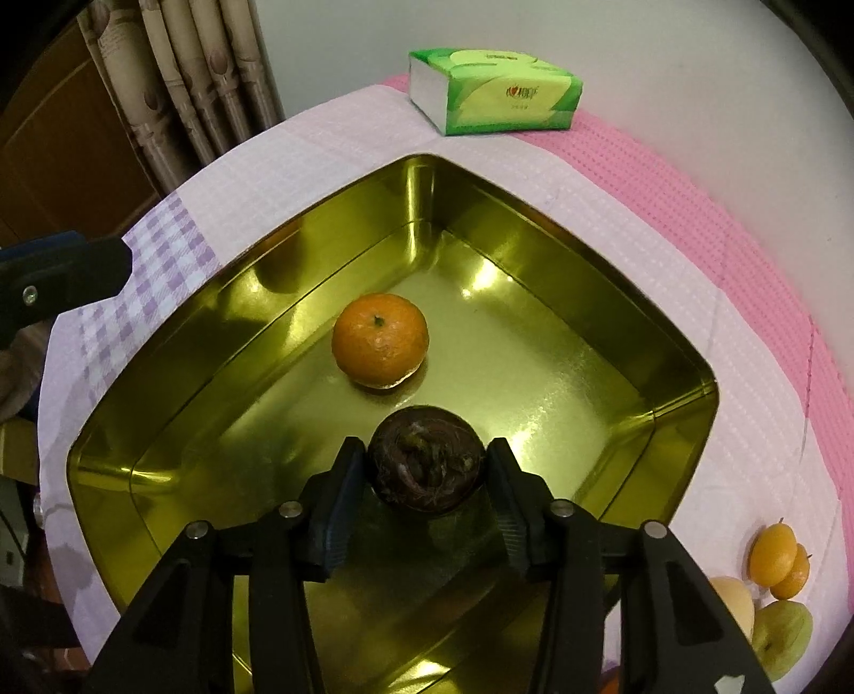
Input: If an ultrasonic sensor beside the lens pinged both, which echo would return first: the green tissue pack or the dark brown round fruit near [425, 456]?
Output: the dark brown round fruit
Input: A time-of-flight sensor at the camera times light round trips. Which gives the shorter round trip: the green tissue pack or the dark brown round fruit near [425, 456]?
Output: the dark brown round fruit
